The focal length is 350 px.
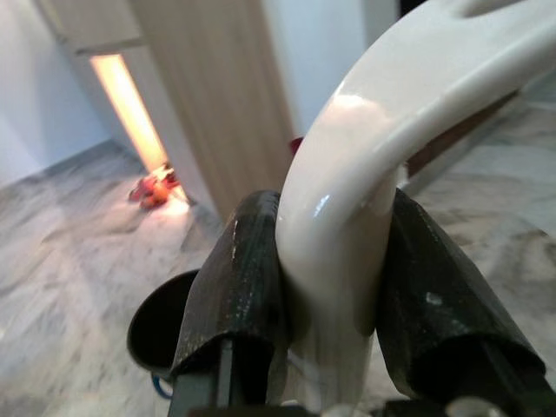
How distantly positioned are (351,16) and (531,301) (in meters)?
0.89

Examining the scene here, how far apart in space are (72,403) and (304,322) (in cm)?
122.0

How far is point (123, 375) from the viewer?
1019mm

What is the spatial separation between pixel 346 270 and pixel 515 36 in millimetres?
50

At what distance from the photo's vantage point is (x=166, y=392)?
32.01 inches

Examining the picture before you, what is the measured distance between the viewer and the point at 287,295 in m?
0.07

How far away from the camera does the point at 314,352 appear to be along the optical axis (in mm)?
75

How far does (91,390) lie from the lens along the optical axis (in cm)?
101.0

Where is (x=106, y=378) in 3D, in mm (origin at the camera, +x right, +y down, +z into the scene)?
(-504, 514, 1029)

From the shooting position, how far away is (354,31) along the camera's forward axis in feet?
3.17

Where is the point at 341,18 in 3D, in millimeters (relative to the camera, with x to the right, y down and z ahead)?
(177, -513, 975)

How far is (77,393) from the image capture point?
101.3cm

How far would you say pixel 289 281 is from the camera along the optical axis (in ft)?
0.21

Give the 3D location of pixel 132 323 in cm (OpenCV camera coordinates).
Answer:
(-34.5, 28.5, 83.1)

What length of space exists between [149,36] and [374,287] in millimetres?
1145

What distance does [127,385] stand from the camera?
99.5 cm
